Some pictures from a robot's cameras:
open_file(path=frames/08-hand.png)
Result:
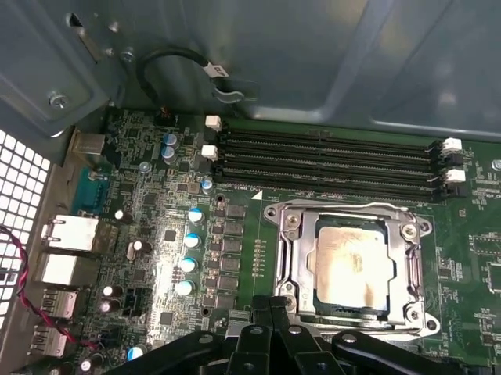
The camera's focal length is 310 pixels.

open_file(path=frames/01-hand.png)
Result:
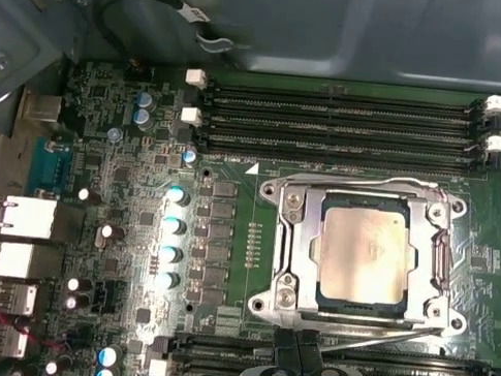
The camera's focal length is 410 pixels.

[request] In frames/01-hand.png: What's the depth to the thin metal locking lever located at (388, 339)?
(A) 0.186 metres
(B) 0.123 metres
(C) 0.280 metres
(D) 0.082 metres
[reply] (A)
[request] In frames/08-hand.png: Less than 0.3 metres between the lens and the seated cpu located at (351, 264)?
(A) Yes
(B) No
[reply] (A)
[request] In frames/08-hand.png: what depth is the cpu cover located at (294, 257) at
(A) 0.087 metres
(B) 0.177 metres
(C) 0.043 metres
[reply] (B)
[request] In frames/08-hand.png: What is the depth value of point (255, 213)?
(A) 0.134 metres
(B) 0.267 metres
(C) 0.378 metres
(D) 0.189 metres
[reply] (D)
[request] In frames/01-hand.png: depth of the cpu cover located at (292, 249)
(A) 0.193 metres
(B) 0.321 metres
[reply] (A)
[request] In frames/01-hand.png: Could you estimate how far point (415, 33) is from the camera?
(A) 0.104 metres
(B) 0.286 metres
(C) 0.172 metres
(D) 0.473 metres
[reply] (C)
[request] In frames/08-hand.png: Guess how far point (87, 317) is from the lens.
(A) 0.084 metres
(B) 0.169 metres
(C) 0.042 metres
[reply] (B)
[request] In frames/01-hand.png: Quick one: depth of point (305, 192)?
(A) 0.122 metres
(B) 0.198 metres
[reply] (B)
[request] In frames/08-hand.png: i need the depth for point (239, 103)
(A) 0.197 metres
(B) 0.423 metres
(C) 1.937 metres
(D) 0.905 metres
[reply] (A)
